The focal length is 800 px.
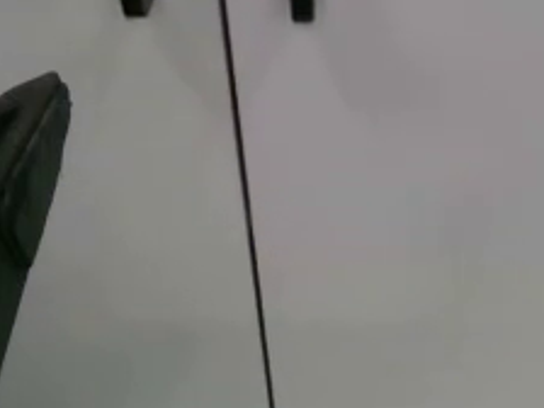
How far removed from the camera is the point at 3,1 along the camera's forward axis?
39.2cm

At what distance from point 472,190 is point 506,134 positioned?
4.7cm

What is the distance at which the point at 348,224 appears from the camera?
1.628 feet

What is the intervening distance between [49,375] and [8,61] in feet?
1.007

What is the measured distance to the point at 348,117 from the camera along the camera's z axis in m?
0.432

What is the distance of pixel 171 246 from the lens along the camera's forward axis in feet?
1.716

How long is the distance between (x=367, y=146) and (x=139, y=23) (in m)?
0.144

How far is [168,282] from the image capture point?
0.551 meters

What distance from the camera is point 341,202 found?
1.581 feet

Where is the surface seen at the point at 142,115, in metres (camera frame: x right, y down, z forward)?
(-0.071, -0.050, 0.442)

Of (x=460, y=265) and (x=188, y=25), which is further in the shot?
(x=460, y=265)

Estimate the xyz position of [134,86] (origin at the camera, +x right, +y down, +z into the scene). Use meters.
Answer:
(-0.073, -0.064, 0.426)

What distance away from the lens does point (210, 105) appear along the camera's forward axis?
433 mm

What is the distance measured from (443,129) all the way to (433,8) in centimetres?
8.1

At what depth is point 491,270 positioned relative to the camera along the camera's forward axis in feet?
1.706

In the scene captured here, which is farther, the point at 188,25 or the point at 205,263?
the point at 205,263

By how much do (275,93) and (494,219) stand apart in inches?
6.47

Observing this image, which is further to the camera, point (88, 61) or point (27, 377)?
point (27, 377)

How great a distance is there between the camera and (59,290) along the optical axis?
0.563m

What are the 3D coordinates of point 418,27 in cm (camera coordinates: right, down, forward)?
(7.4, -8.8, 38.7)

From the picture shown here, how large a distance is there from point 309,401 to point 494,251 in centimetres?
22.2
